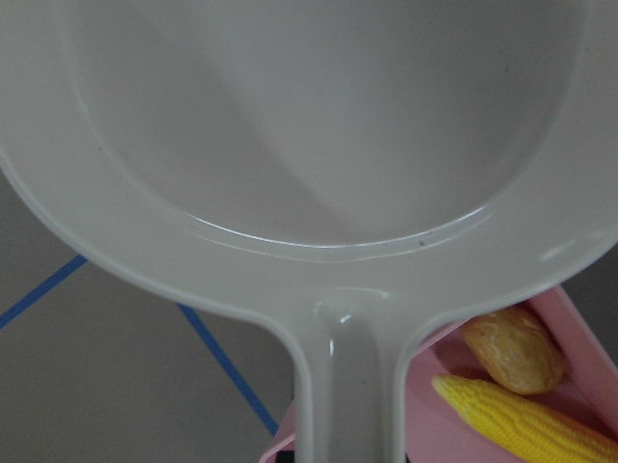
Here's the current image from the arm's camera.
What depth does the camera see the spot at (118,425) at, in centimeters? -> Approximately 43 centimeters.
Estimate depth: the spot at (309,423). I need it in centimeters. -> Close to 12 centimeters.
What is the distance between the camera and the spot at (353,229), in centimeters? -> Close to 17 centimeters.
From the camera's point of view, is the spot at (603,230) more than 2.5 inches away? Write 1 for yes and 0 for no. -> 1
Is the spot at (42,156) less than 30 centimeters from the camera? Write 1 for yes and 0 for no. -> 1
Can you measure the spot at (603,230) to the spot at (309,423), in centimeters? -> ~12 centimeters
